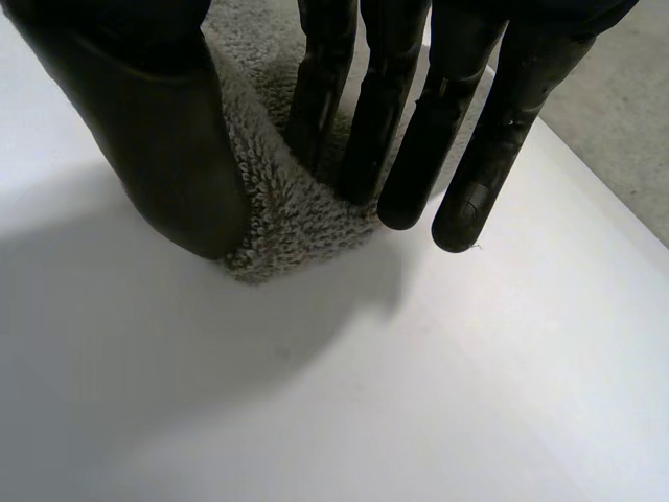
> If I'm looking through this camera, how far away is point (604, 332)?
39.9 cm from the camera.
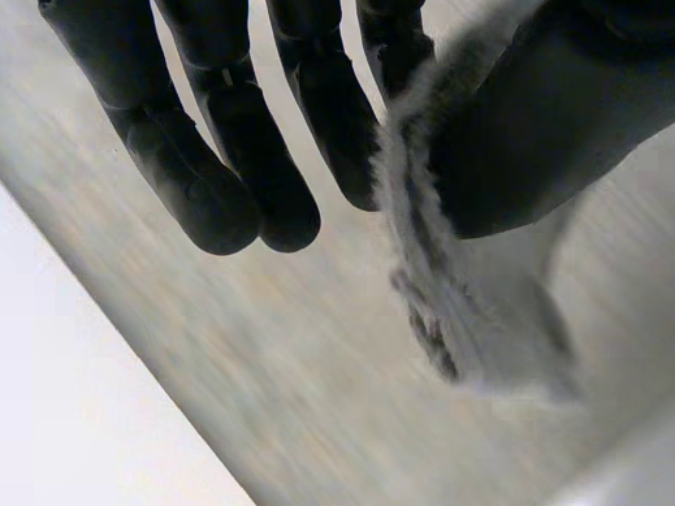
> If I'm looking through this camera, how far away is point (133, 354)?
62.2 cm from the camera.
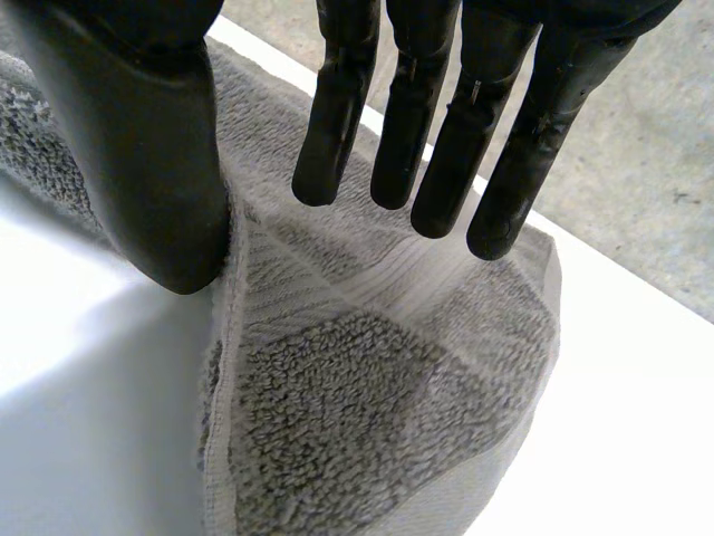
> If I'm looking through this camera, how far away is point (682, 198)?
52.8 cm from the camera.
